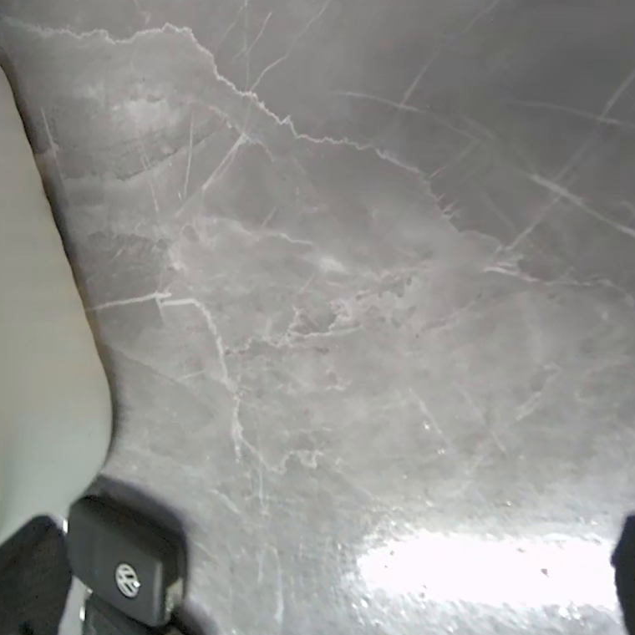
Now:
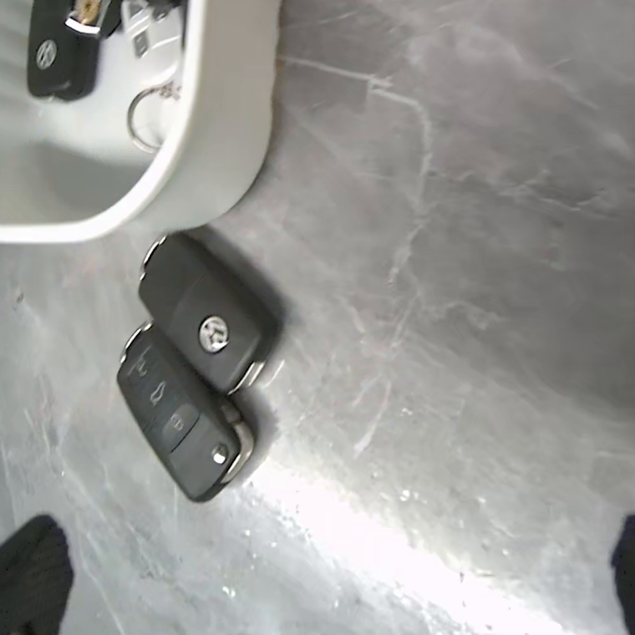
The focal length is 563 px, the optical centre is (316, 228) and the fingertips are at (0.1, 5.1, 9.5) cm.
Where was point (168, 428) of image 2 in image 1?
out of view
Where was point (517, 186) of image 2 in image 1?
[285, 334]
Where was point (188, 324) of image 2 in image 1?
[108, 580]
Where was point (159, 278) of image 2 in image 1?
[76, 549]
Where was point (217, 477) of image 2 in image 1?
out of view
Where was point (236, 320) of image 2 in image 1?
[138, 558]
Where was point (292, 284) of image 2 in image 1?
[176, 496]
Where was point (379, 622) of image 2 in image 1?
out of view
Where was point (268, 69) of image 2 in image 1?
[81, 325]
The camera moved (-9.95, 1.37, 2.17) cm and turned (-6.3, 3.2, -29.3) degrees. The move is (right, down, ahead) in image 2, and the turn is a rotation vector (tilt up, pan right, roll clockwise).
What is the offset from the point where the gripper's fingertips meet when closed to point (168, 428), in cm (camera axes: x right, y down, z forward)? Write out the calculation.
Same point in image 1: out of view, so can't triangulate
Depth by eye: about 21.5 cm
Right of the camera: about -5.7 cm
Down from the camera: about 7.1 cm
From the fingertips = (right, down, depth) - fingertips = (-5.7, 7.1, 21.5) - (0.1, 5.1, 9.5) = (-5.8, 2.0, 12.0) cm
Between the fingers? no
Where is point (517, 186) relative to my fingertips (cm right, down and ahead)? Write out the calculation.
Same point in image 1: (285, 334)
Lens distortion: small
Without the rotation = (285, 334) rotated by (6.3, -3.2, 29.3) degrees = (223, 238)
Disparity in x = 223 - 517 = -294 px
Pixels from centre = 223 - 316 = -93 px
Depth = (focal length * move right - pixels from centre * move ahead) / disparity = (563 * (-9.95) - (-93) * 2.17) / (-294) = (-5601.85 - (-201.81)) / (-294) = -5400.04 / (-294) = 18.4 cm
Right of the camera = (x - centre x) * depth / focal length = (517 - 316) * 18.4 / 563 = 6.6 cm
Down from the camera = (y - centre y) * depth / focal length = (186 - 228) * 18.4 / 563 = -1.4 cm
From the fingertips = (right, down, depth) - fingertips = (6.6, -1.4, 18.4) - (0.1, 5.1, 9.5) = (6.5, -6.5, 8.9) cm
Between the fingers? no
